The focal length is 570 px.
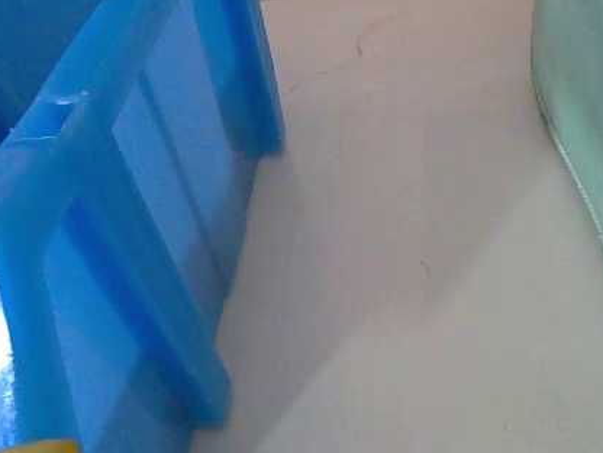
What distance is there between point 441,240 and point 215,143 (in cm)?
9.1

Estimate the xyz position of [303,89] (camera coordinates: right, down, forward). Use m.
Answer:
(0.002, -0.072, 0.308)

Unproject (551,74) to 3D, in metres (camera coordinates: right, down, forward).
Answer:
(0.105, -0.064, 0.234)

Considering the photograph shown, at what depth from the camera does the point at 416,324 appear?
0.631 feet

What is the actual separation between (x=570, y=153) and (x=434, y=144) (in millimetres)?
61

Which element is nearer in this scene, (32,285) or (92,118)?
(32,285)

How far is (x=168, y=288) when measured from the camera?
0.141 meters

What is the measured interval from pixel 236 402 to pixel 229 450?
0.016 m

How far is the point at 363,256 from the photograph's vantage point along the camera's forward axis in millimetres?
218

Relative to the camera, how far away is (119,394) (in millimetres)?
132

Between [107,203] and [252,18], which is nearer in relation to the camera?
[107,203]

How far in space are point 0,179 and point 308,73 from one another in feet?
0.795

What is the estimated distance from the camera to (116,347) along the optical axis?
0.431 ft

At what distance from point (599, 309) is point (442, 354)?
5.6cm

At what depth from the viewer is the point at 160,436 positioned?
15.4 cm

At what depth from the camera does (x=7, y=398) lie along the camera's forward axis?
9.0 cm

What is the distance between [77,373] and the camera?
0.115m

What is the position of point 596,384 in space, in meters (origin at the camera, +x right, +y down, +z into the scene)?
(0.091, 0.048, 0.164)

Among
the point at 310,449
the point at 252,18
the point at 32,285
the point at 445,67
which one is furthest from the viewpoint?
the point at 445,67

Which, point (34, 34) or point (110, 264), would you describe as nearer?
point (110, 264)

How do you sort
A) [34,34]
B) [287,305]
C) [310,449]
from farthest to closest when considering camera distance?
[34,34]
[287,305]
[310,449]

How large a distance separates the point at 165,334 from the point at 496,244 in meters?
0.129

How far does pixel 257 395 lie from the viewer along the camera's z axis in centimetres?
18.4
